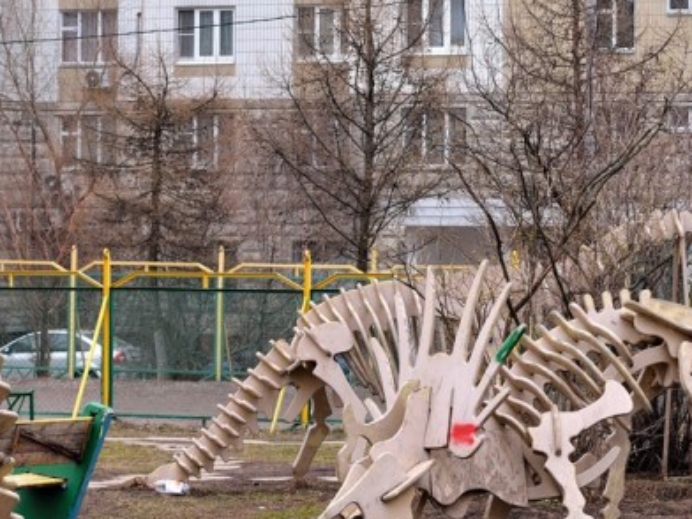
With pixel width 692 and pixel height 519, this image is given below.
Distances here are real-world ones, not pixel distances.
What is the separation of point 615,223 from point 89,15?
1011 inches

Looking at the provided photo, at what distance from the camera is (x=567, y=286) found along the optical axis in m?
16.6

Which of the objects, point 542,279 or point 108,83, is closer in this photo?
point 542,279

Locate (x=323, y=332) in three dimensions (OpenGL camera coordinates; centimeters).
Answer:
(-19, -63, -1617)

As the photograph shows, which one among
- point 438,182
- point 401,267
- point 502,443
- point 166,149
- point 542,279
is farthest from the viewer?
point 166,149

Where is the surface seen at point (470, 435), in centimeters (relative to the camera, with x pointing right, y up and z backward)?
(81, -114, -1235)

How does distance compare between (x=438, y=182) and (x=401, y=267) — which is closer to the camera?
(x=401, y=267)

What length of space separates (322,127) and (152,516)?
20266 millimetres

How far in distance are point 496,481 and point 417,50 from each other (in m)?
26.0

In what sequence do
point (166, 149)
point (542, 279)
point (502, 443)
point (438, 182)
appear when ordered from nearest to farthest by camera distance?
1. point (502, 443)
2. point (542, 279)
3. point (438, 182)
4. point (166, 149)

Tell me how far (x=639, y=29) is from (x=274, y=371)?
80.0ft

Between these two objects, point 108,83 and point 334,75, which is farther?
point 108,83

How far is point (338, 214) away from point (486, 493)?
24.3 meters

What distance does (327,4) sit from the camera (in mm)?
37445

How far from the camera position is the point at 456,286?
58.4 ft

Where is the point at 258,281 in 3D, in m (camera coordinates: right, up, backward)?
(-1.33, -0.34, -28.83)

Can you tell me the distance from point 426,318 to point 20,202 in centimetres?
2652

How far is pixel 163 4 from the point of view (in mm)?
42544

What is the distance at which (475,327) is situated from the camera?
1700cm

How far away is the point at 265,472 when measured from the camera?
758 inches

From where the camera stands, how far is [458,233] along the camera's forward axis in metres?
36.9

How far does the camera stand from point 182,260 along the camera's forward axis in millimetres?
35168

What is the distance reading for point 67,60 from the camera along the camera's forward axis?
137 feet
